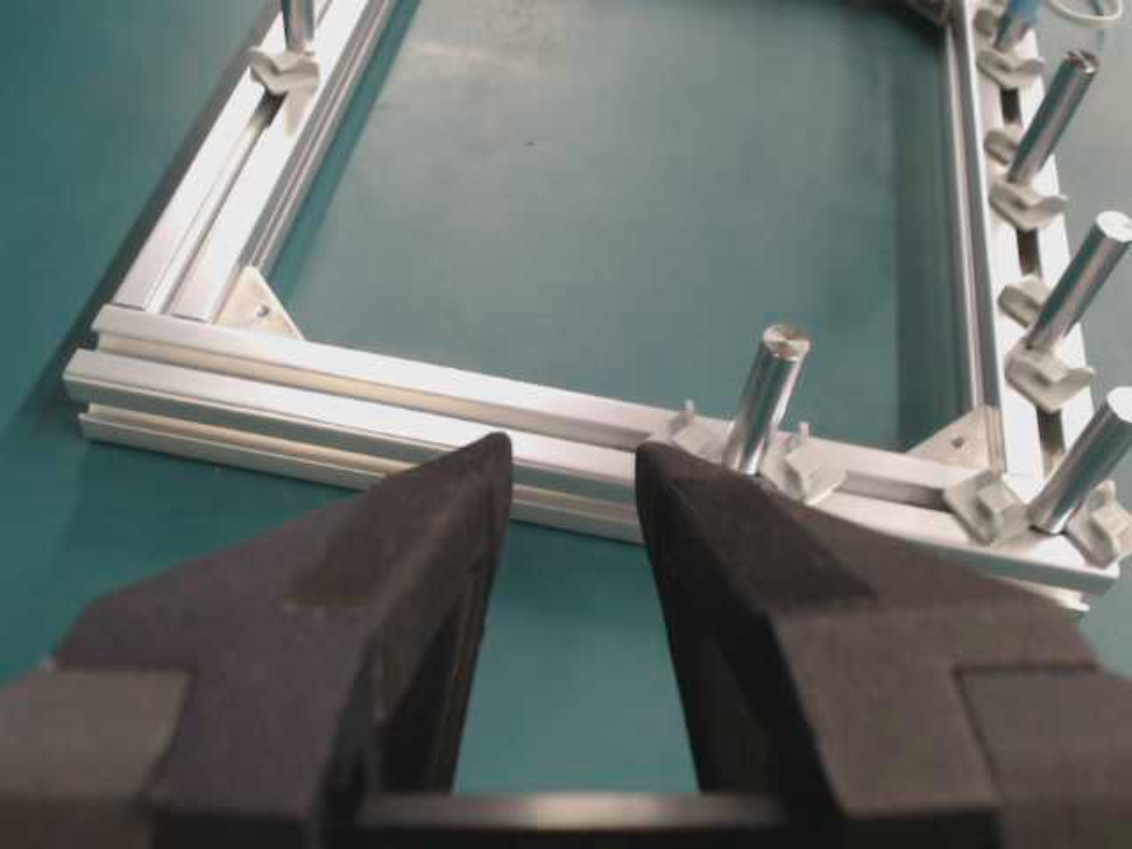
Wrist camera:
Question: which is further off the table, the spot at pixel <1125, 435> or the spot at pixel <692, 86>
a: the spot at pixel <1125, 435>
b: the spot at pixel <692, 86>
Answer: a: the spot at pixel <1125, 435>

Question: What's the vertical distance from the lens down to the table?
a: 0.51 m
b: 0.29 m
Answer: b: 0.29 m

